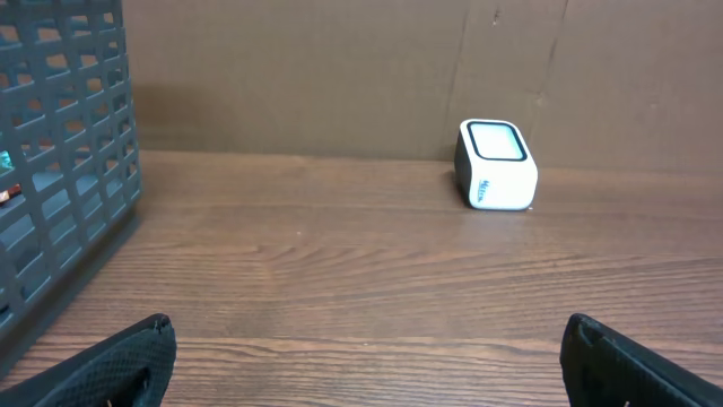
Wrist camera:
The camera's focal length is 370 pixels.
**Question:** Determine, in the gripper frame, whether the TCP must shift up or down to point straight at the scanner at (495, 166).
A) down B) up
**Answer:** A

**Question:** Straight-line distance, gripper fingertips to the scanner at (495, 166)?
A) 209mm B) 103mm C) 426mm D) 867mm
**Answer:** C

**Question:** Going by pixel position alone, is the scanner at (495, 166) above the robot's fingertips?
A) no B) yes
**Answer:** B

